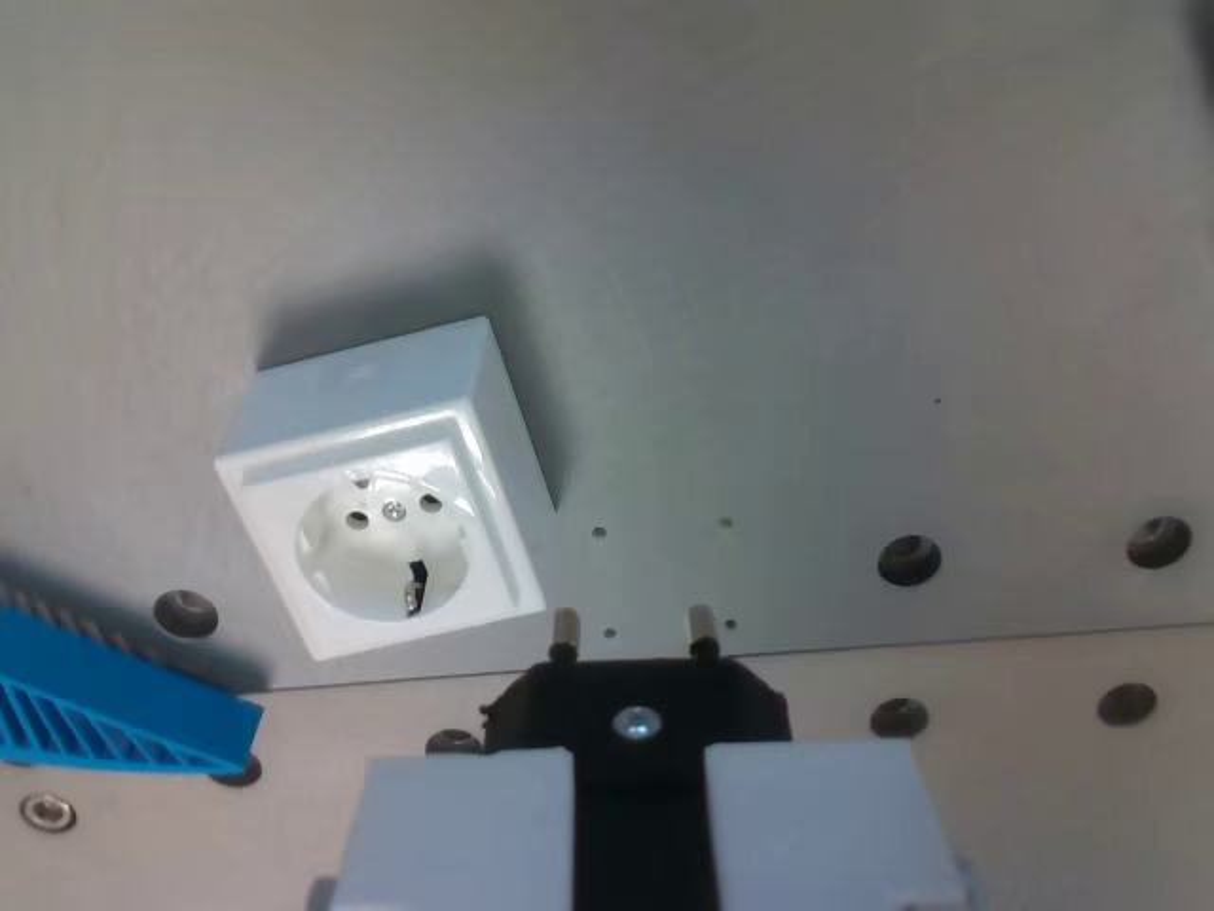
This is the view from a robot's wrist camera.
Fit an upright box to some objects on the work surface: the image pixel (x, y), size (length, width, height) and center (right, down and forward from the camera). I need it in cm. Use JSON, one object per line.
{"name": "white power socket", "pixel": [393, 490], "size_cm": [6.2, 5.9, 5.1], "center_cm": [-5.0, 0.6, 28.4]}

